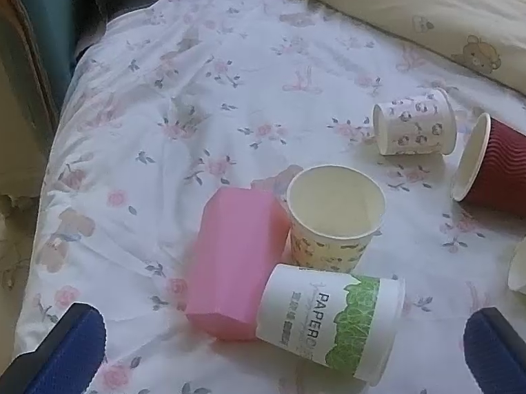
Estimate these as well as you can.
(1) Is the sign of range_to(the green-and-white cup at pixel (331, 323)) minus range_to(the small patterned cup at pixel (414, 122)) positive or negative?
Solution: negative
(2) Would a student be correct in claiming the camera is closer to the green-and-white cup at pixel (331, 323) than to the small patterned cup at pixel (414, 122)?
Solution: yes
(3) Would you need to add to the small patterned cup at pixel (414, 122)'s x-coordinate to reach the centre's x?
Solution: no
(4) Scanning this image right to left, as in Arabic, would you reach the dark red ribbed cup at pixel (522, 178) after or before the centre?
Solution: before
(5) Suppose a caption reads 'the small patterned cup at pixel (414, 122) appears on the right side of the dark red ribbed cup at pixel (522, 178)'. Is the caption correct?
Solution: no
